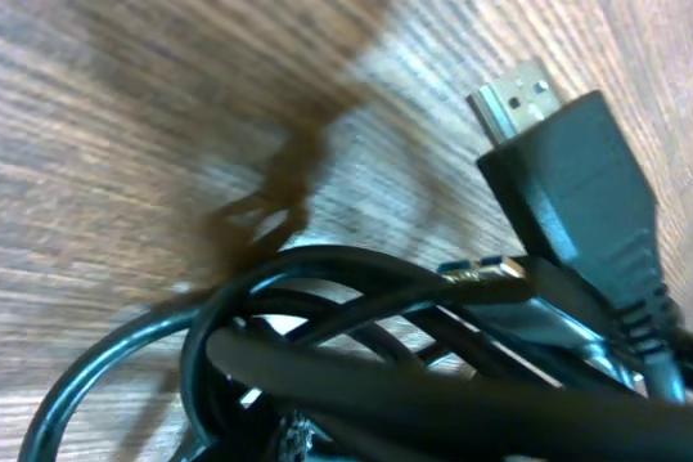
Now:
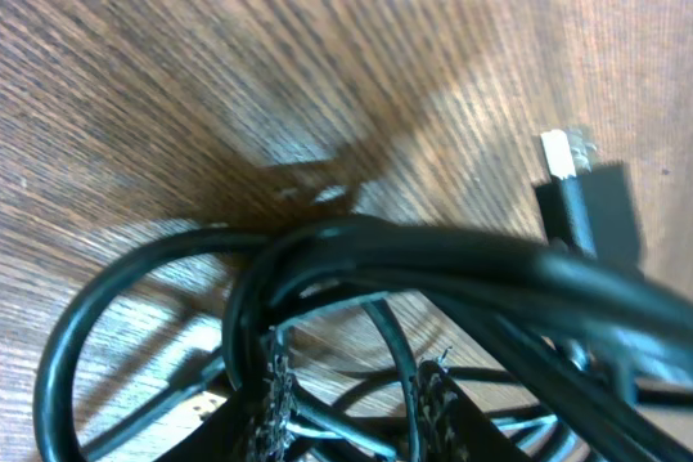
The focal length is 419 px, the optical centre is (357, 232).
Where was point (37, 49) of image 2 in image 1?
out of view
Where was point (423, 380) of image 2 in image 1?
on the gripper
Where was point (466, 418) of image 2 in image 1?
on the gripper
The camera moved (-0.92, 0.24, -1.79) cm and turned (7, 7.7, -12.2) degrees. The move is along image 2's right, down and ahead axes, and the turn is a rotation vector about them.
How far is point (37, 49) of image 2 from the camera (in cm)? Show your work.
Same point in image 1: out of view, so can't triangulate
Estimated depth ≈ 6.3 cm
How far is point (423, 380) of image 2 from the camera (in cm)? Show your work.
Same point in image 1: it moves with the camera, so can't triangulate
Estimated depth ≈ 8.9 cm
